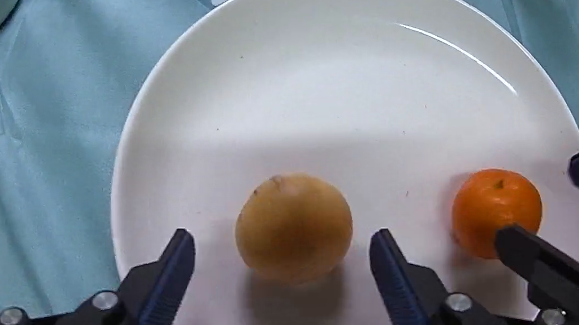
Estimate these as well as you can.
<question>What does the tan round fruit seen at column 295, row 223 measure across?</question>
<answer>41 millimeters.</answer>
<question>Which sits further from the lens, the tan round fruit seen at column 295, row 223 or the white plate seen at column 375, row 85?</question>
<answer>The white plate.</answer>
